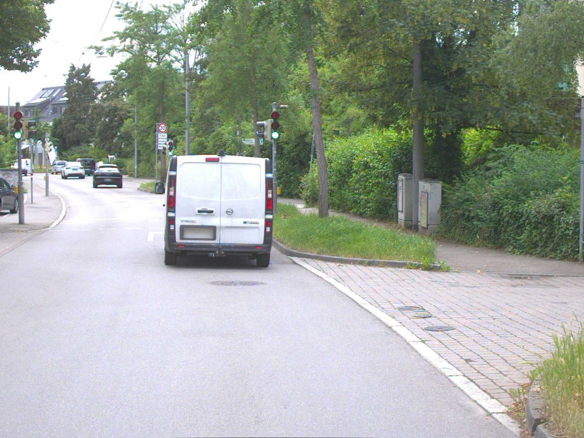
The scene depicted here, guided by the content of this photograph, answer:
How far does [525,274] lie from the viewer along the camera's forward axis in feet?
68.5

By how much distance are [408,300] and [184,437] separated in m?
8.83

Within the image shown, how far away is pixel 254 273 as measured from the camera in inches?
787

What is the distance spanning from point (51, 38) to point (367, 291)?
1781cm

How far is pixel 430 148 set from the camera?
106ft

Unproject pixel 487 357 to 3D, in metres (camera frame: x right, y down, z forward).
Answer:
(1.69, 1.19, 10.85)

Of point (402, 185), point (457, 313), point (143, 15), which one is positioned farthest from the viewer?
point (143, 15)

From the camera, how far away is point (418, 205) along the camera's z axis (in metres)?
33.8

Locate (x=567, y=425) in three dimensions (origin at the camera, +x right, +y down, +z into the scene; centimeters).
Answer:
(157, 117, 716)

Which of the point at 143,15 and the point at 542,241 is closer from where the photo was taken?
the point at 542,241

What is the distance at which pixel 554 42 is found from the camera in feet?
71.3

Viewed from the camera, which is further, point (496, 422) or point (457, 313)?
point (457, 313)

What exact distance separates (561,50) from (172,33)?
59.7m

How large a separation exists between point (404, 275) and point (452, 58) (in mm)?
12833

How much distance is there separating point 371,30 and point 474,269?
12.2 m

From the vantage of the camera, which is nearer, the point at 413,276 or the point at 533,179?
the point at 413,276

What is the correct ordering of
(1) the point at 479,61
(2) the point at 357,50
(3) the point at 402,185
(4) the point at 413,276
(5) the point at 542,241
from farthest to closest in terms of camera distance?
(3) the point at 402,185 → (2) the point at 357,50 → (1) the point at 479,61 → (5) the point at 542,241 → (4) the point at 413,276

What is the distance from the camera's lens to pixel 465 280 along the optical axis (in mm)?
19173

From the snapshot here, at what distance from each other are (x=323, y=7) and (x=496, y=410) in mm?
20129

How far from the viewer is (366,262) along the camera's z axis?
73.6 feet

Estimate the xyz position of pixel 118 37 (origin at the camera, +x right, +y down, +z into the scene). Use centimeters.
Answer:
(-1101, -1142, 7921)

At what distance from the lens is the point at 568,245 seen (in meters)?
23.3

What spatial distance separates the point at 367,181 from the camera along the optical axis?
1508 inches
